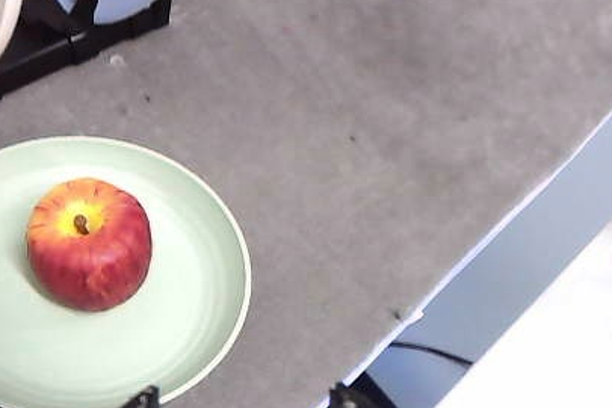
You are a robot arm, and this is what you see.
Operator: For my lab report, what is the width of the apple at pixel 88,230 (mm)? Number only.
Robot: 66
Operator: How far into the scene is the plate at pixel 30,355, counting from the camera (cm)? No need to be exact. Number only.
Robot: 39
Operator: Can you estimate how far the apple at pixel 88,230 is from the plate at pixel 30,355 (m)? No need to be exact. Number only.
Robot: 0.08
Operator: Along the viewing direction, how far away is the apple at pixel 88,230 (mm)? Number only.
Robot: 371
